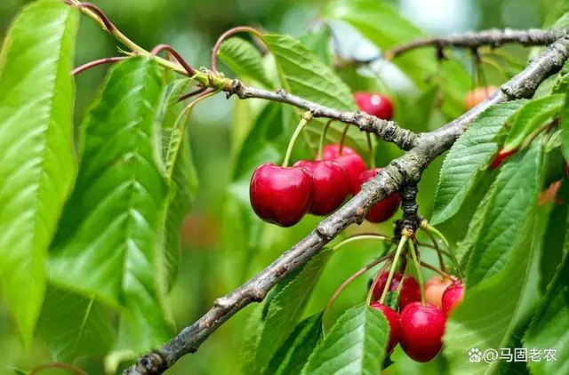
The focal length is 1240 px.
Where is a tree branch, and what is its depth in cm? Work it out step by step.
Location: (332, 114)
Endpoints: (226, 87), (418, 139)
Size in the image = √((418 - 226)² + (139 - 87)²) = 199 px
Real size ≈ 7.7 cm
Distance from the camera = focal length × real size / size in the image = 1240 × 7.7 / 199 = 48.0 cm
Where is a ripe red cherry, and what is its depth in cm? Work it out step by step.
Location: (281, 194)
Endpoints: (251, 182), (309, 204)
Size in the image = √((309 - 251)² + (204 - 182)²) = 62 px
Real size ≈ 2.4 cm
Distance from the camera = focal length × real size / size in the image = 1240 × 2.4 / 62 = 48.0 cm
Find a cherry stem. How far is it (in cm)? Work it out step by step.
Location: (352, 279)
Endpoints: (322, 314), (392, 253)
Size in the image = √((392 - 322)² + (314 - 253)²) = 93 px
Real size ≈ 3.5 cm
Distance from the camera = focal length × real size / size in the image = 1240 × 3.5 / 93 = 46.7 cm
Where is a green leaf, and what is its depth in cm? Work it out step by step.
Location: (118, 206)
Endpoints: (121, 345), (124, 62)
Size in the image = √((124 - 121)² + (345 - 62)²) = 283 px
Real size ≈ 9.3 cm
Distance from the camera = focal length × real size / size in the image = 1240 × 9.3 / 283 = 40.7 cm
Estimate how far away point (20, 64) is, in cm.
40.1
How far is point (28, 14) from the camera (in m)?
0.411
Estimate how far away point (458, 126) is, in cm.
47.0
